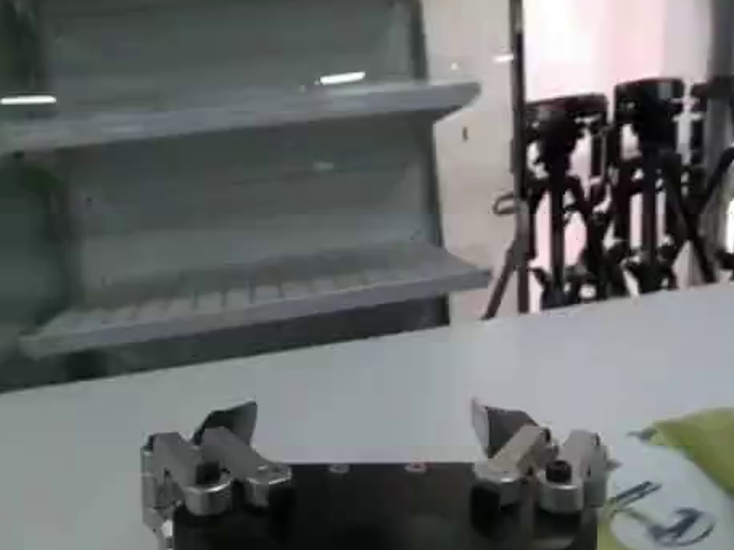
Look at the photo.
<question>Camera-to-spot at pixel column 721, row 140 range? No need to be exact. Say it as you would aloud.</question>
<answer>one hundred fifty centimetres</answer>
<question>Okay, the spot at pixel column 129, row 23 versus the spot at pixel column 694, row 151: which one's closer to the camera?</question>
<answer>the spot at pixel column 129, row 23</answer>
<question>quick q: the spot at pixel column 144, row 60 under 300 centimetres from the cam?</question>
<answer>yes</answer>
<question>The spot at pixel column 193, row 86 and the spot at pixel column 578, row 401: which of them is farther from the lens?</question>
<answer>the spot at pixel column 193, row 86</answer>
